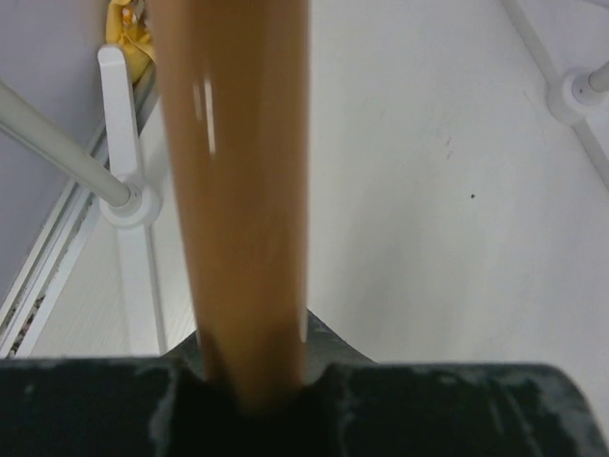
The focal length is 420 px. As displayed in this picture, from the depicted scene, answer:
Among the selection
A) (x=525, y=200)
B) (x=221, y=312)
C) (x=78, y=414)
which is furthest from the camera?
(x=525, y=200)

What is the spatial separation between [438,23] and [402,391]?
1.855ft

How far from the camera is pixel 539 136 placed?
0.491 metres

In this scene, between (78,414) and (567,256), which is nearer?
(78,414)

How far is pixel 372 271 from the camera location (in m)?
0.447

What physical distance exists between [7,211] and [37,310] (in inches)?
4.48

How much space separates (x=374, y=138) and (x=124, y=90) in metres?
0.286

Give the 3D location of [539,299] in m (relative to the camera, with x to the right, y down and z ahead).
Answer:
(0.244, 0.074, 0.453)

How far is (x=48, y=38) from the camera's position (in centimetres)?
38.1

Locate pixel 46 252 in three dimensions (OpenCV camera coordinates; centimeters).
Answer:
(-29.8, 2.8, 45.7)

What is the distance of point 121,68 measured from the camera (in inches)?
17.80

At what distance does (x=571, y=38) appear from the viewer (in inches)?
20.44

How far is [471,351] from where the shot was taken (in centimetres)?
43.7

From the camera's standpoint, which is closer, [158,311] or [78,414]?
[78,414]

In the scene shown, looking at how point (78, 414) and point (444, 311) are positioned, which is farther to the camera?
point (444, 311)

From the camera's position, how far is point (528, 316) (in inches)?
17.64

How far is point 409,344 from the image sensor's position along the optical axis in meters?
0.434

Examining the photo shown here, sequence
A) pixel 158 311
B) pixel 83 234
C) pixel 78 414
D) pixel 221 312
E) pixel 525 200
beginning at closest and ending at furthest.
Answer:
pixel 78 414
pixel 221 312
pixel 158 311
pixel 83 234
pixel 525 200

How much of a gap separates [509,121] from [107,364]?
0.539 meters

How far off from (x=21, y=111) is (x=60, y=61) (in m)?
0.223

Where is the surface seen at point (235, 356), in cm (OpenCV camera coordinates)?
(-1.1, 2.0, 6.3)

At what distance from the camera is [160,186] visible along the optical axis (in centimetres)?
45.1

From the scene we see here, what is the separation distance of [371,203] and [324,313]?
5.08 inches
